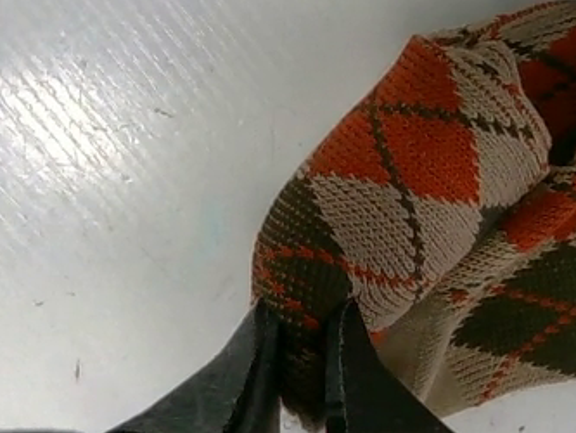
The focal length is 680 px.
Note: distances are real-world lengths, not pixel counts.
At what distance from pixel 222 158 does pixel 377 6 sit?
2.08 inches

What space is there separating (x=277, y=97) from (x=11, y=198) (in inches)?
2.76

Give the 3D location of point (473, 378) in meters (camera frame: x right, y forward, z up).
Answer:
(0.048, 0.171, -0.042)

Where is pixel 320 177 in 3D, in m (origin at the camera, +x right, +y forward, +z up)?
(0.007, 0.133, 0.008)

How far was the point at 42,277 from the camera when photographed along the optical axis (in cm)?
17.5

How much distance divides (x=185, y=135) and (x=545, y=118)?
0.09m

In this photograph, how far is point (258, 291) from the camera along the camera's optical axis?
0.14 meters

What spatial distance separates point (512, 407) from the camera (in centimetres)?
18.2

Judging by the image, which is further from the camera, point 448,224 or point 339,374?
point 448,224

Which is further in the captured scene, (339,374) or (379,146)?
(379,146)

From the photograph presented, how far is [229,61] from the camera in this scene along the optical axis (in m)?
0.17

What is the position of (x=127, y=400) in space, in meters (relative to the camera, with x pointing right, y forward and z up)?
(-0.042, 0.181, -0.049)

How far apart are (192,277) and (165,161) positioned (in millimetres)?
30

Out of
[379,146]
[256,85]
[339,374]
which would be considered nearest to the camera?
[339,374]

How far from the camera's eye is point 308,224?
0.434 feet

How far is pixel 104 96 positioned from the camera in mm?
167

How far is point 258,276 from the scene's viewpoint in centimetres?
13.6

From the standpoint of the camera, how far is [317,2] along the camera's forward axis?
16.4 cm

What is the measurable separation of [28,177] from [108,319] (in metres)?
0.04

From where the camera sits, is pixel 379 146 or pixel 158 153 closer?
pixel 379 146

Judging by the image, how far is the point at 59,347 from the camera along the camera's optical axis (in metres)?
0.18

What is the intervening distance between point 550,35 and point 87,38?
4.36 inches

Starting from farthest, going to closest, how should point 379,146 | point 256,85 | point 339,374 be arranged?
1. point 256,85
2. point 379,146
3. point 339,374
